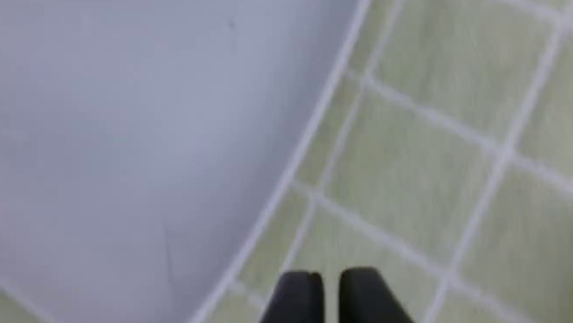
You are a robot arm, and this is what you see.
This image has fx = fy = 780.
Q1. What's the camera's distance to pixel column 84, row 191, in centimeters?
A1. 29.7 cm.

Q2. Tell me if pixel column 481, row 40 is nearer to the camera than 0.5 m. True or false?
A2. True.

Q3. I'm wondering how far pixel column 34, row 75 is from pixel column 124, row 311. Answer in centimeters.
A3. 9.9 cm.

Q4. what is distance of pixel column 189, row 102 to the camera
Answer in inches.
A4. 11.0 in.

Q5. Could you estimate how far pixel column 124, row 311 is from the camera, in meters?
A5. 0.280 m.

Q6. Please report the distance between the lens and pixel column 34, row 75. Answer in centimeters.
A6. 30.5 cm.

